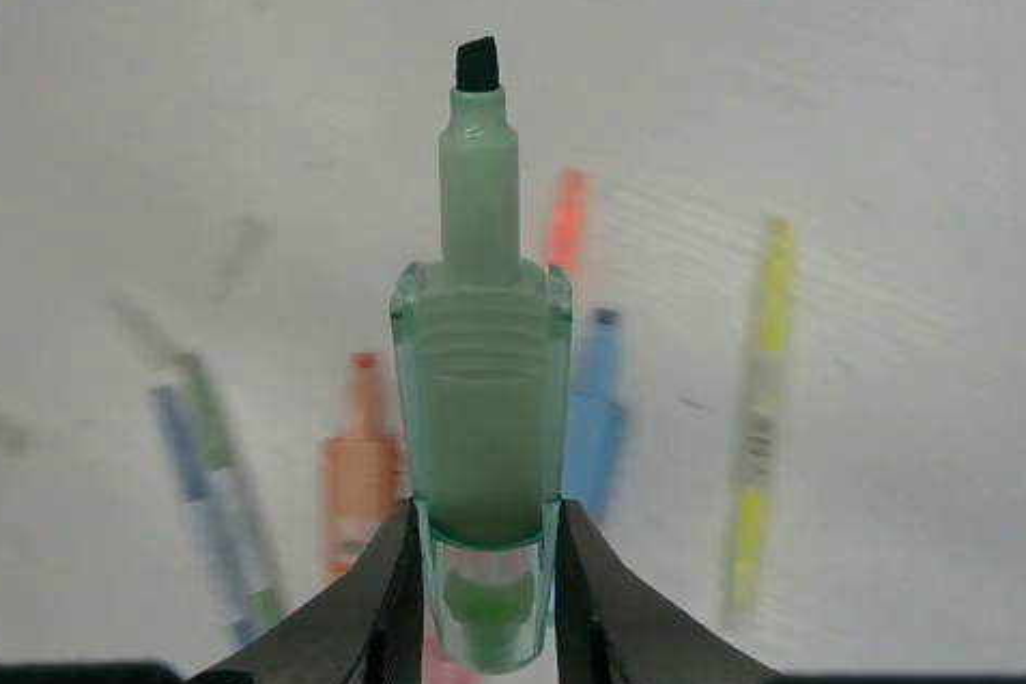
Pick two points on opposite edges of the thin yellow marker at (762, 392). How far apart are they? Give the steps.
True size: about 13.9 cm
Edges: (739, 614), (781, 221)
Apparent size = sqrt((781 - 739)^2 + (614 - 221)^2) = 395 px
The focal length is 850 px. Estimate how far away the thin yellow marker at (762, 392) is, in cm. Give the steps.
Depth = focal length * true size / apparent size = 850 * 13.9 / 395 = 29.9 cm
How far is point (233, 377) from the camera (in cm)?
31.7
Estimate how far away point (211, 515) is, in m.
0.322
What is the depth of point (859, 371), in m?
0.290
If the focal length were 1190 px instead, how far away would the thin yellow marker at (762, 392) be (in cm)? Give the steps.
Depth = focal length * true size / apparent size = 1190 * 13.9 / 395 = 41.9 cm
